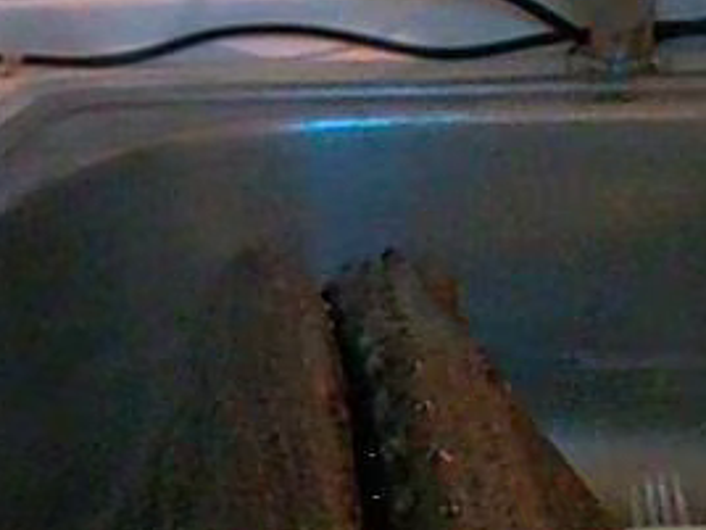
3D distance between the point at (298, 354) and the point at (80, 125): 40.1 cm
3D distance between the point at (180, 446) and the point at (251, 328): 1.2 cm
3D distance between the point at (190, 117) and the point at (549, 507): 40.7 cm
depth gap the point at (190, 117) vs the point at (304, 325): 38.0 cm
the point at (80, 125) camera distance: 45.2 cm
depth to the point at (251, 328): 7.6 cm
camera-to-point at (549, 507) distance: 6.8 cm
